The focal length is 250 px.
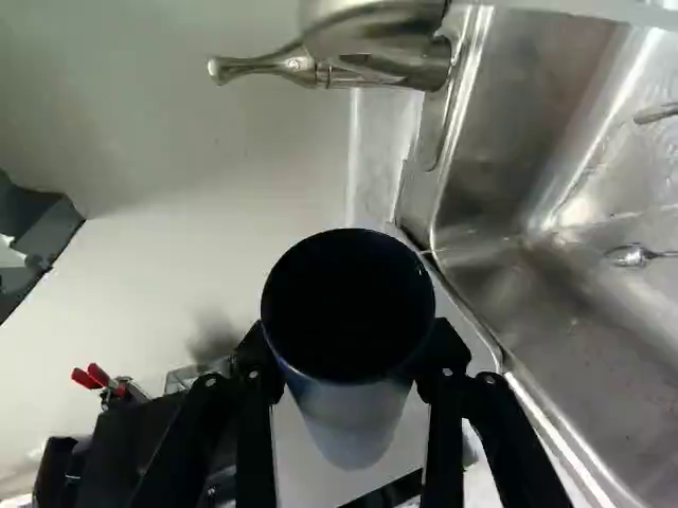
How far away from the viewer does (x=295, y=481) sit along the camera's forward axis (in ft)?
1.233

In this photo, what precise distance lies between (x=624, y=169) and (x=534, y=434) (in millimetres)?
414

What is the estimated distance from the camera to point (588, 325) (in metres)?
0.327

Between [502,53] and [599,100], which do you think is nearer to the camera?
[502,53]

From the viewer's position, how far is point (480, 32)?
260mm

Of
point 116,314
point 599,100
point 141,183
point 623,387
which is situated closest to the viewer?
point 623,387

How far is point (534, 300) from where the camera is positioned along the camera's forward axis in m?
0.360

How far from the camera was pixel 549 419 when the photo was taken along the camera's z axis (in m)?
0.279

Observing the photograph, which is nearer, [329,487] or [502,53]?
[502,53]

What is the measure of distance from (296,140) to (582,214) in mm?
459

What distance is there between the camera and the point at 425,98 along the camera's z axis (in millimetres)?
348

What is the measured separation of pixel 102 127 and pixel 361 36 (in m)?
0.395

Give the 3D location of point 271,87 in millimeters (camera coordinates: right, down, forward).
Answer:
(-110, -253, 358)

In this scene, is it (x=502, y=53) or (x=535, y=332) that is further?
(x=535, y=332)

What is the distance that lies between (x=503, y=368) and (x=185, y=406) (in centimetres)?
35.9

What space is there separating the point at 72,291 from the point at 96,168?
257 millimetres

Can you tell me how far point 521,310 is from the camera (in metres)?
0.345

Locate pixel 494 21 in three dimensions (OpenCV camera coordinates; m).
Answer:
(0.150, -0.250, 0.251)

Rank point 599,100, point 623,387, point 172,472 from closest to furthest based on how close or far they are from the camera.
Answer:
point 172,472, point 623,387, point 599,100

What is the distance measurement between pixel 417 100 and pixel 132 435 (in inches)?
29.26

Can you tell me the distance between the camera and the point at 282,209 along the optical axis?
0.482 metres

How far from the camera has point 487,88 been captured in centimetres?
29.4

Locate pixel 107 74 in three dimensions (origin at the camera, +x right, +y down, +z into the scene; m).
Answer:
(-0.293, -0.231, 0.294)
